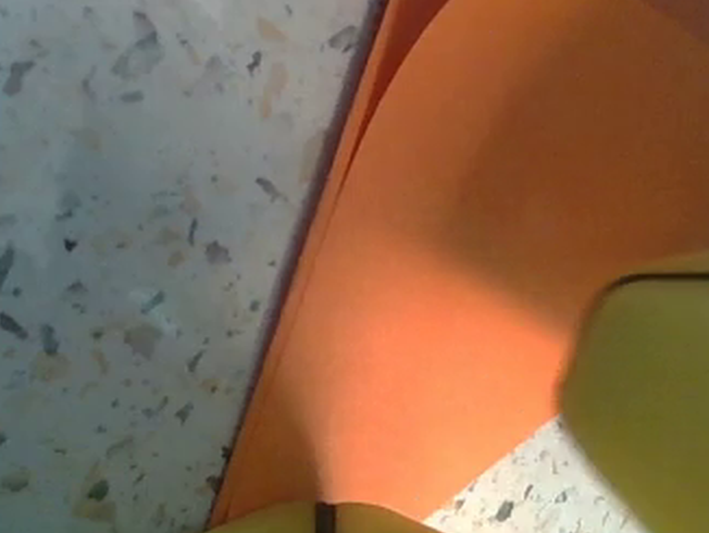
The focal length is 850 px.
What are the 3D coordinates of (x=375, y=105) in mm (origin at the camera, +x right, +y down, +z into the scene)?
(2, -16, 83)

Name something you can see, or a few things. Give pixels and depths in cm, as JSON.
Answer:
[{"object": "orange paper", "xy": [599, 133], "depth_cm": 10.2}]

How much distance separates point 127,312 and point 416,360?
0.04m

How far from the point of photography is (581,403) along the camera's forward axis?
0.08 m

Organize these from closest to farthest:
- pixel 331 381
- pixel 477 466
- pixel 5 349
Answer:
pixel 5 349 < pixel 331 381 < pixel 477 466

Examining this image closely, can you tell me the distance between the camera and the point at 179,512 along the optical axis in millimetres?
82

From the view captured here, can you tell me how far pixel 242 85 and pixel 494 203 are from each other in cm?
3.5

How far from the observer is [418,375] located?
0.319 ft

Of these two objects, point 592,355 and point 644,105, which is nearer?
point 592,355

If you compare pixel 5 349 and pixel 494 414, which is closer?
pixel 5 349

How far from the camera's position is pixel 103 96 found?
64 millimetres

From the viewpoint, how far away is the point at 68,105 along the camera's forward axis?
0.205 ft

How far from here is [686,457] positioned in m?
0.07

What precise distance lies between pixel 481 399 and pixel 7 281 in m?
0.06

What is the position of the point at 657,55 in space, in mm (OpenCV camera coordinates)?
(38, -26, 106)

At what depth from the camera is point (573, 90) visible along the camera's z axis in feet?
0.32

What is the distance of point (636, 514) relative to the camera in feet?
0.24
